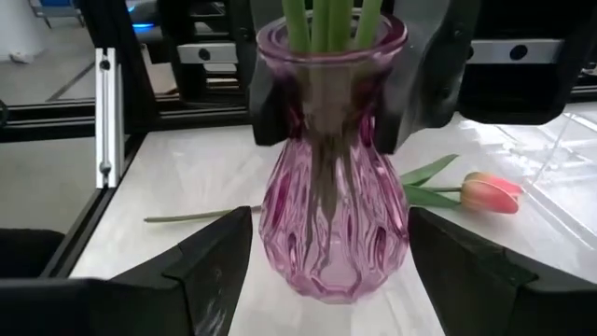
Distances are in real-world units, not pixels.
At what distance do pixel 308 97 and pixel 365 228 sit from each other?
4.5 centimetres

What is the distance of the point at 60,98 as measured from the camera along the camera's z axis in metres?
2.51

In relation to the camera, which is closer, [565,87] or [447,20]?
[447,20]

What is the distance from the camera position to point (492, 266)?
65mm

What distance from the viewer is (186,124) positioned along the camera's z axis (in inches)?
15.46

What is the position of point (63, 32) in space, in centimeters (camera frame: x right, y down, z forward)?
(-336.6, -193.6, 420.1)

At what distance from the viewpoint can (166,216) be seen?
0.27 metres

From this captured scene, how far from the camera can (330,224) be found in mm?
92

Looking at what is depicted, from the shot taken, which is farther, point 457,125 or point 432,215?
point 457,125

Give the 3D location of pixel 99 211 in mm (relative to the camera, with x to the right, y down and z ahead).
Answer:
(-189, 39, 278)

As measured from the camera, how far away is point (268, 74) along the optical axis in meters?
0.08

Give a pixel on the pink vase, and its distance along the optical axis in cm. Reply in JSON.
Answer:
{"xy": [332, 195], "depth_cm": 8.9}

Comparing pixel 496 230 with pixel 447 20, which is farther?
pixel 496 230

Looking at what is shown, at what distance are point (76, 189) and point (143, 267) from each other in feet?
6.24

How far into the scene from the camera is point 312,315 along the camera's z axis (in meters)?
0.20

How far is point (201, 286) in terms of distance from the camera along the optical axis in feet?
0.21

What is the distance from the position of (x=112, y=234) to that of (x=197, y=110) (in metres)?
0.20

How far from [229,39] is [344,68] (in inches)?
4.02
